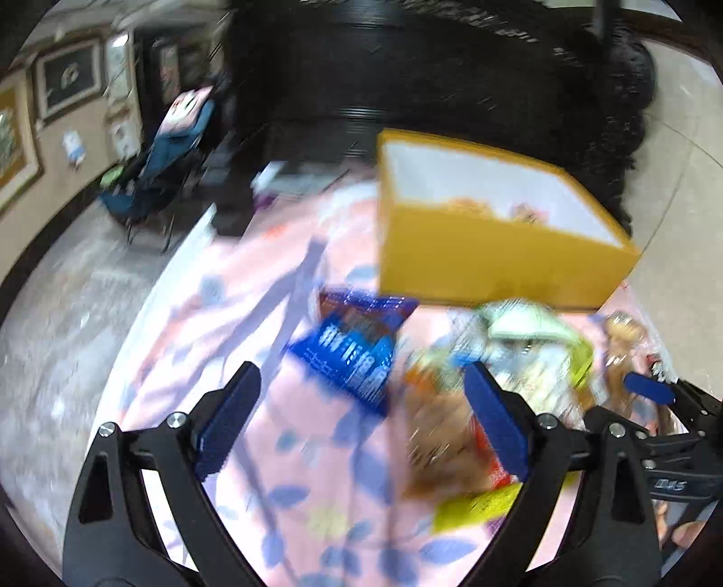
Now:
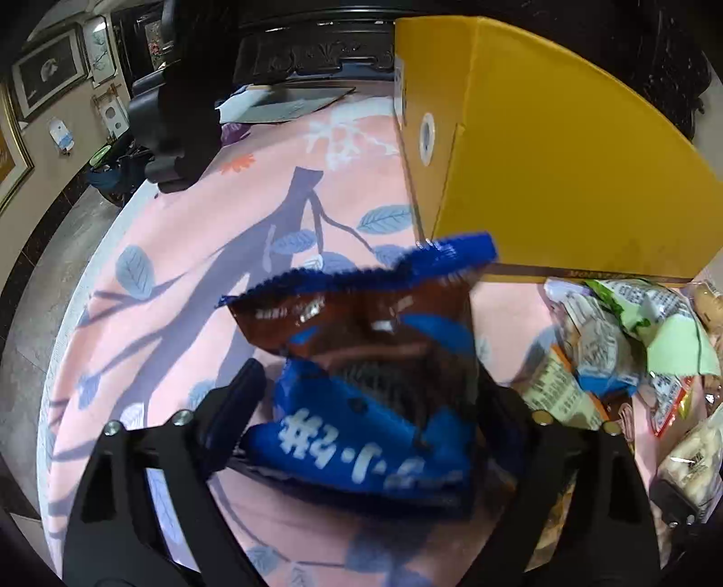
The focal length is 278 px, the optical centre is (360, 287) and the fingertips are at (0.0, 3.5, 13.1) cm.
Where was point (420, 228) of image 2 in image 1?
[380, 279]
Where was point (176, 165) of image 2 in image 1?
[234, 226]
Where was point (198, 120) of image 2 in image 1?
[245, 193]
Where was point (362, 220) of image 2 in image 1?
[350, 271]
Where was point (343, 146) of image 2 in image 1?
[341, 222]
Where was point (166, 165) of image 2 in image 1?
[228, 225]
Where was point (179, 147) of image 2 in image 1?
[232, 210]
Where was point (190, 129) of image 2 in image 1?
[241, 201]
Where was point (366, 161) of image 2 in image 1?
[355, 235]
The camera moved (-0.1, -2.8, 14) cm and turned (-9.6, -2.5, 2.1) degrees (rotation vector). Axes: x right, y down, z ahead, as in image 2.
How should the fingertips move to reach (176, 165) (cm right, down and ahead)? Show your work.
In image 1: (234, 226)
Lens distortion: too large to triangulate
Depth ≈ 17.9 cm
Right of the camera ≈ -15.4 cm
Down from the camera ≈ -10.2 cm
From the fingertips = (right, down, depth) - fingertips = (-15.4, -10.2, 17.9) - (0.0, 3.5, 13.1) = (-15.4, -13.7, 4.8) cm
Between the fingers? no
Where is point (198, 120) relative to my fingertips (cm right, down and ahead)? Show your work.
In image 1: (245, 193)
Lens distortion: too large to triangulate
Depth ≈ 19.0 cm
Right of the camera ≈ -15.0 cm
Down from the camera ≈ -15.4 cm
From the fingertips = (right, down, depth) - fingertips = (-15.0, -15.4, 19.0) - (0.0, 3.5, 13.1) = (-15.0, -18.9, 5.9) cm
Between the fingers? no
